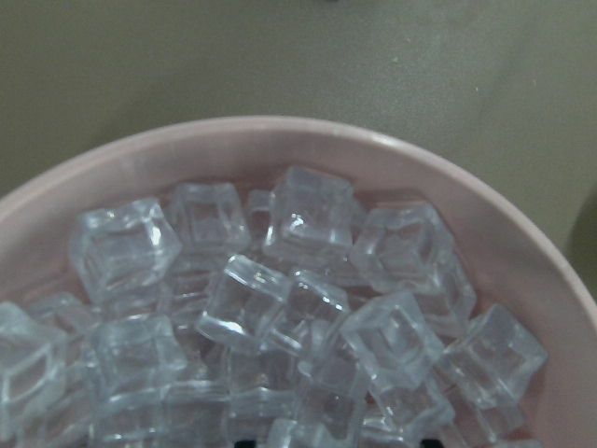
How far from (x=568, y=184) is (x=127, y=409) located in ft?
0.776

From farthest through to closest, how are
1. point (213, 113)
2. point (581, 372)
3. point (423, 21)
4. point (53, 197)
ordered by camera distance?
point (423, 21), point (213, 113), point (581, 372), point (53, 197)

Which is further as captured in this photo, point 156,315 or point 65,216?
point 156,315

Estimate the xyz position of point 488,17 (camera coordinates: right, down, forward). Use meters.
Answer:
(0.102, -0.111, 0.232)

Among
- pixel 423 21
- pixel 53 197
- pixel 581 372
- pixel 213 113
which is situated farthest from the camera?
pixel 423 21

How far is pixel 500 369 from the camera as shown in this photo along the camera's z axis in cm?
14.1

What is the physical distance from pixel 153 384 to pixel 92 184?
0.213ft

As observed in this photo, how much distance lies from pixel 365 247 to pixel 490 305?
47 mm

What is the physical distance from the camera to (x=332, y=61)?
215mm

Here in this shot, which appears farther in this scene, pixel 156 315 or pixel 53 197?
pixel 156 315

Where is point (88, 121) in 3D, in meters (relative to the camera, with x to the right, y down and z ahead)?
(-0.095, -0.045, 0.194)

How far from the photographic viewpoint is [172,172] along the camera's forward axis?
0.375ft

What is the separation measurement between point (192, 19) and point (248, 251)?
131 mm

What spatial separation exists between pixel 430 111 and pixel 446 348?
12.9cm

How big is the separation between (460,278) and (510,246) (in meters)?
0.020

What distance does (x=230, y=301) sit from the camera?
13.8cm

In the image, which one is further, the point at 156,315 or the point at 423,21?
the point at 423,21

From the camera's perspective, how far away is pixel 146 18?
0.201m

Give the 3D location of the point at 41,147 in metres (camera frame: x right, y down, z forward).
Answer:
(-0.114, -0.033, 0.189)

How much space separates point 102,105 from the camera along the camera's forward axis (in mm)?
195

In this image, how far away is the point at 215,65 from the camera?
8.07 inches

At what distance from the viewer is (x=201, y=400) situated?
0.452 feet

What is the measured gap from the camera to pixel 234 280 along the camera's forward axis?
13.6 cm
